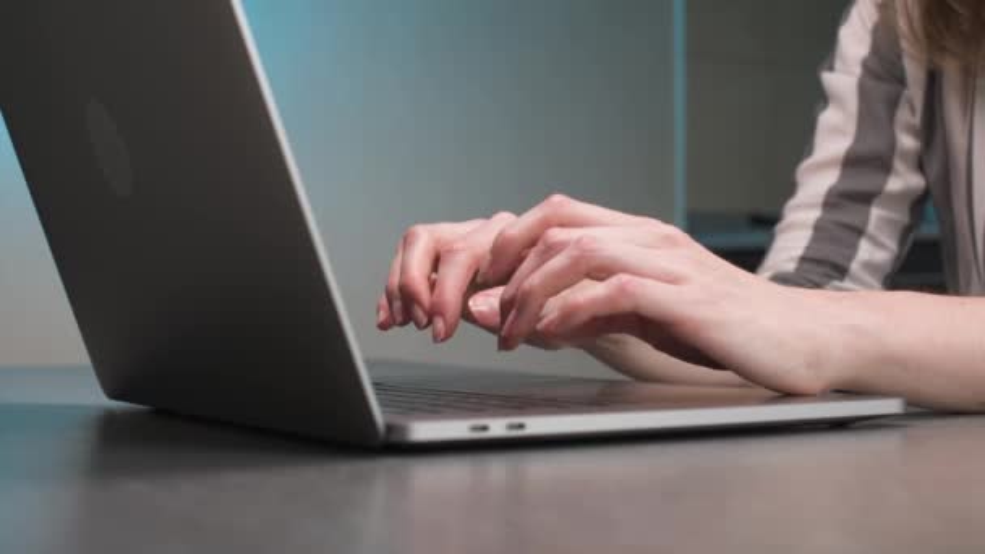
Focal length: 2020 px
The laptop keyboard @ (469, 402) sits 0.901 m from the camera.
